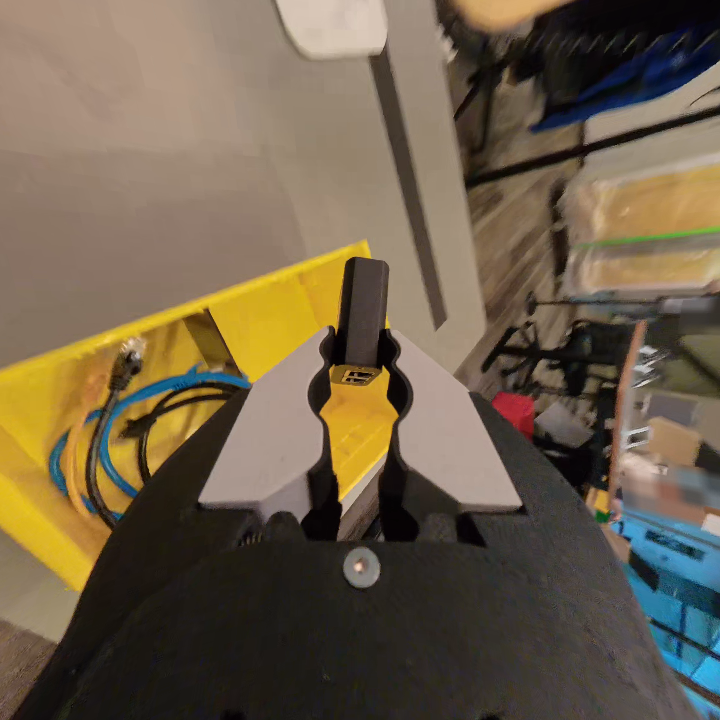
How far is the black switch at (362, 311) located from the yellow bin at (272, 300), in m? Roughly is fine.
They're about 0.22 m apart.
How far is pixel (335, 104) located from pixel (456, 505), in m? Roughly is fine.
They're about 0.44 m apart.
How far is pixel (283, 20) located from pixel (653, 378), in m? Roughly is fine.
They're about 2.49 m apart.
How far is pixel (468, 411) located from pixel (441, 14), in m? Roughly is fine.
They're about 2.26 m apart.
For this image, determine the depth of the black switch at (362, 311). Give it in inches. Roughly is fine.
It's 5 in away.
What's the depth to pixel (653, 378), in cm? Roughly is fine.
Estimated at 186 cm.
